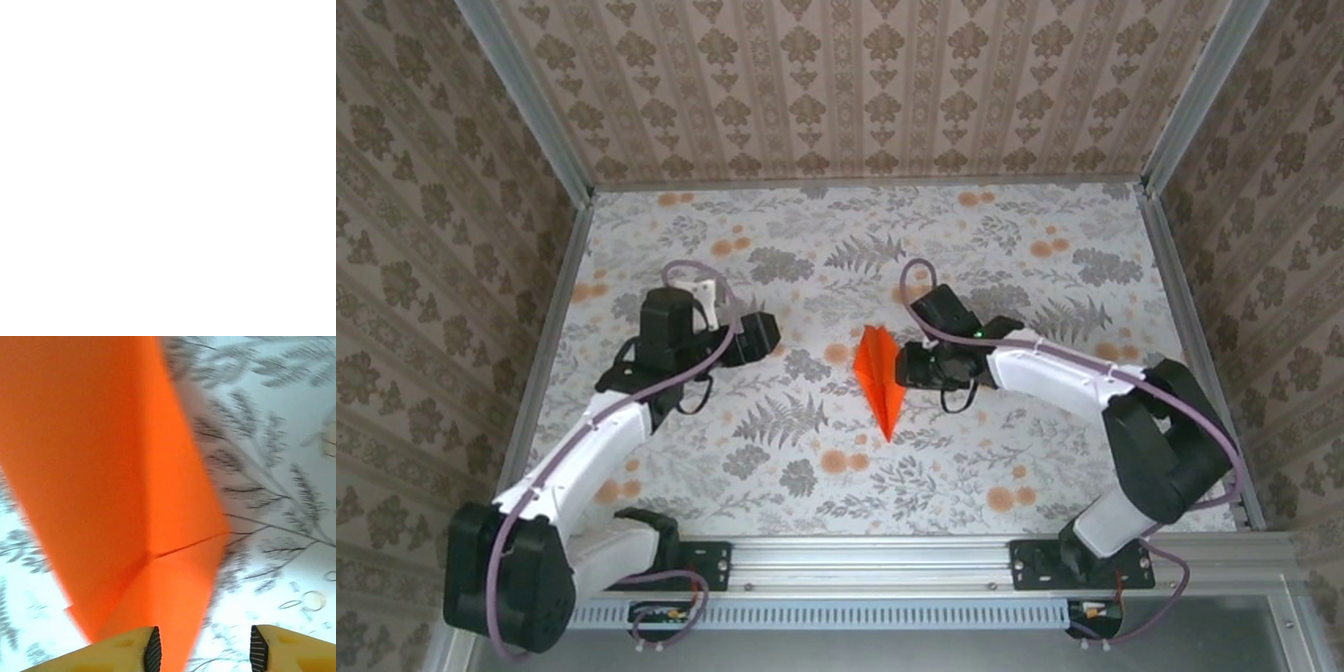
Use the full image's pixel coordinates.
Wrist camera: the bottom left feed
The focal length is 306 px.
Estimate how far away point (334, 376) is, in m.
0.117
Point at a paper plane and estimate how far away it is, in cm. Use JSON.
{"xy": [106, 484], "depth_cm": 12.6}
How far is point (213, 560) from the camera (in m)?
0.141
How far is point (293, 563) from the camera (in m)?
0.131
